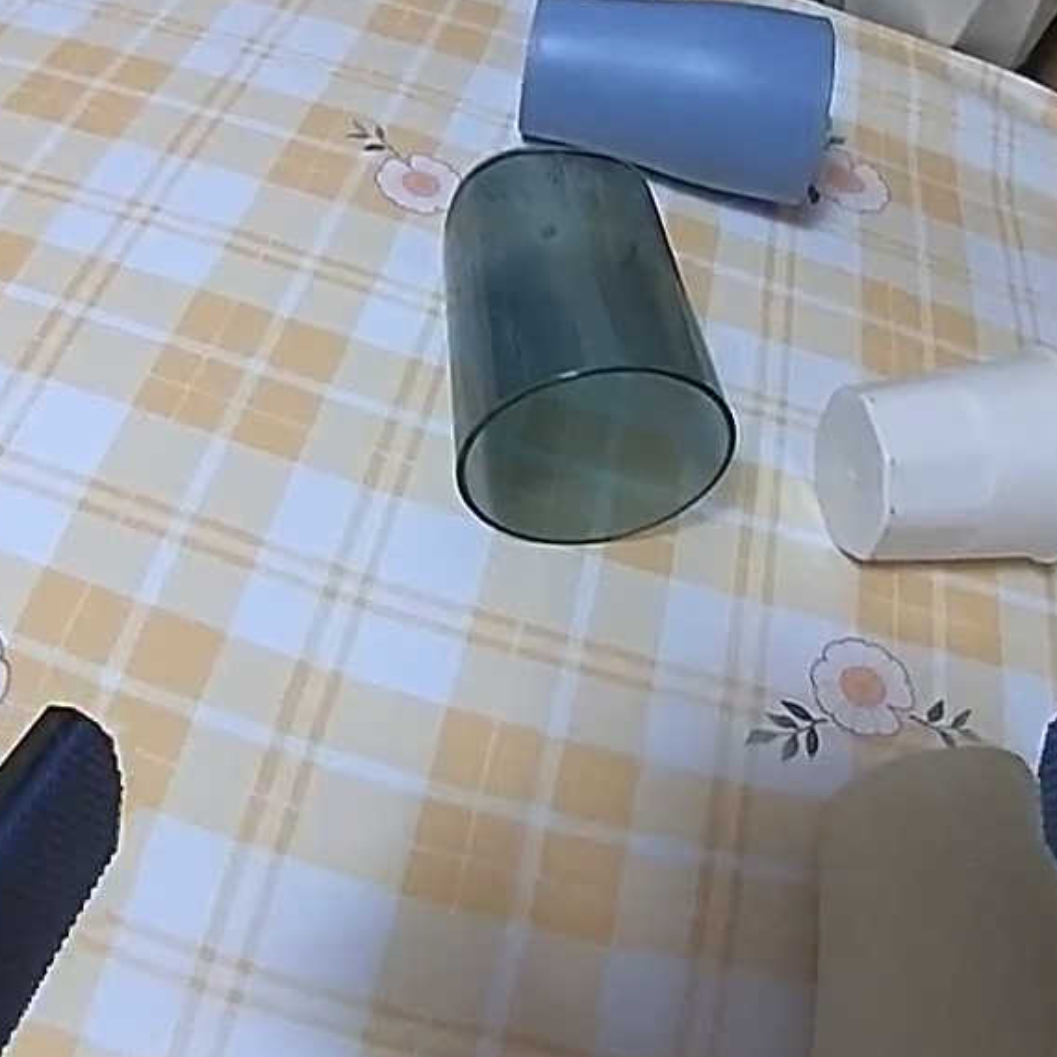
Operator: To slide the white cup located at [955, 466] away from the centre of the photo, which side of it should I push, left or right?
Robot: left
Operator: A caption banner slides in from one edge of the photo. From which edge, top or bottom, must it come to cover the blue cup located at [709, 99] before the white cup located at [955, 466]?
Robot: top
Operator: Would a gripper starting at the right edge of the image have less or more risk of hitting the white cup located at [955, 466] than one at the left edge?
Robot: more
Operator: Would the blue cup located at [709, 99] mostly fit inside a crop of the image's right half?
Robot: yes
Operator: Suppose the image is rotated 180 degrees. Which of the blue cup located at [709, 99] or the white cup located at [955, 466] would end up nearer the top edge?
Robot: the white cup
